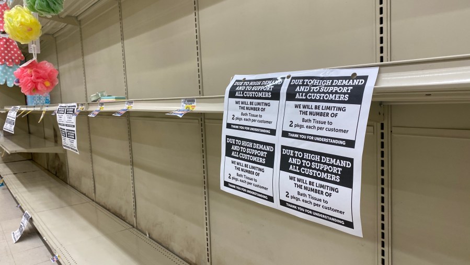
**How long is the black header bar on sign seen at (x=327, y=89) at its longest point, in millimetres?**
Around 100 mm long.

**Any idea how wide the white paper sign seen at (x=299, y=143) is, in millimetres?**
218 mm

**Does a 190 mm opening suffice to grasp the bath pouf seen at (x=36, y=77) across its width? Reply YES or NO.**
YES

